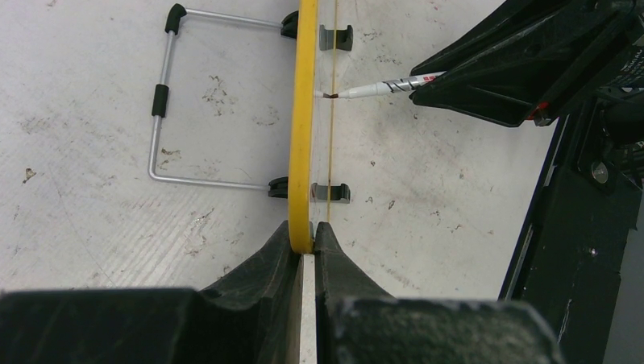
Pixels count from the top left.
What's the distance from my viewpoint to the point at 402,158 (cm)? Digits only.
36
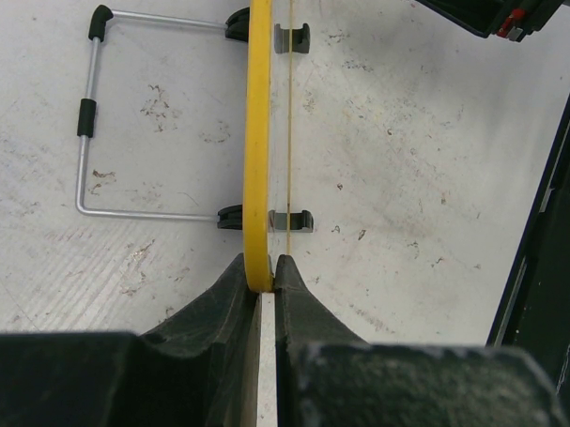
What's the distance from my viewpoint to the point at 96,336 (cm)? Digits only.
3
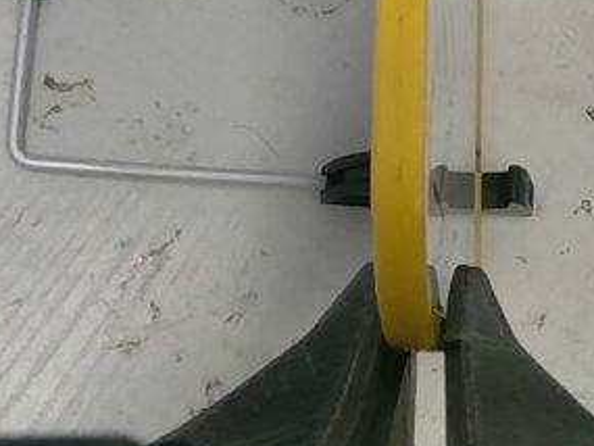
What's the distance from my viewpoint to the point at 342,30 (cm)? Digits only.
32
